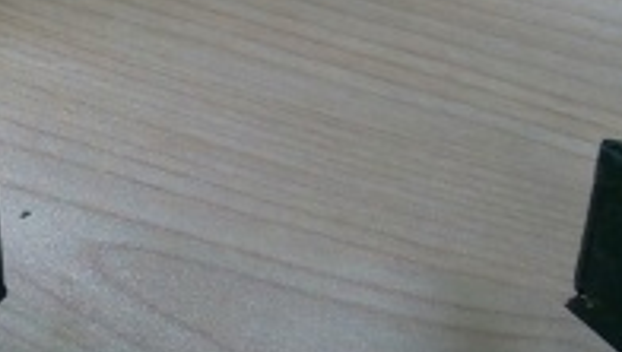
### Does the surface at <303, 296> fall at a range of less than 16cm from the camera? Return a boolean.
True

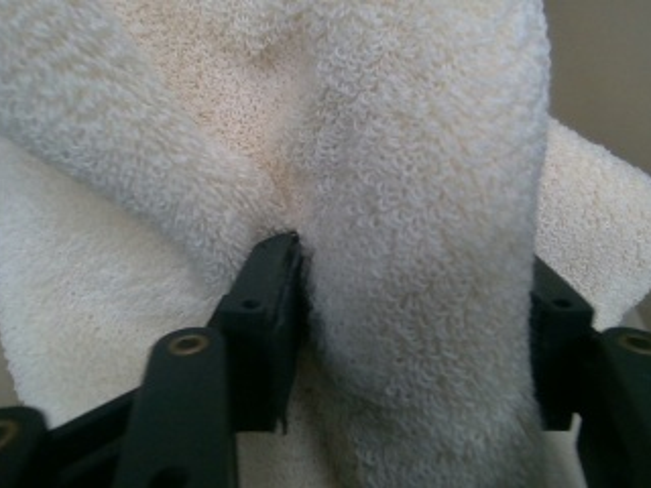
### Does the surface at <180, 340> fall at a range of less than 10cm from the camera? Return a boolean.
True

